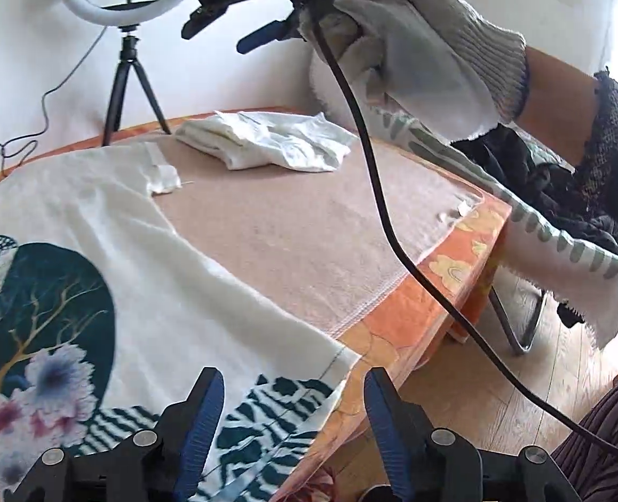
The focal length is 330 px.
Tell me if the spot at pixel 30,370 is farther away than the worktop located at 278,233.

no

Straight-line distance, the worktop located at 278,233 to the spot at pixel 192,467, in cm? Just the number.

25.3

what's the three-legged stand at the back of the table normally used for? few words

holding a light or camera steady

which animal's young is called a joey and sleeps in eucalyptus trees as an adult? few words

the koala

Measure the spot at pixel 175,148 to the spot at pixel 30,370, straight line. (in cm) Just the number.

39.3

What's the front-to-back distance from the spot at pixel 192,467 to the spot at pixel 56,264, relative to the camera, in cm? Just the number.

15.8

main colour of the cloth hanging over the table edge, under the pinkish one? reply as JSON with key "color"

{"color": "orange"}

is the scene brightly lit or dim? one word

Bright

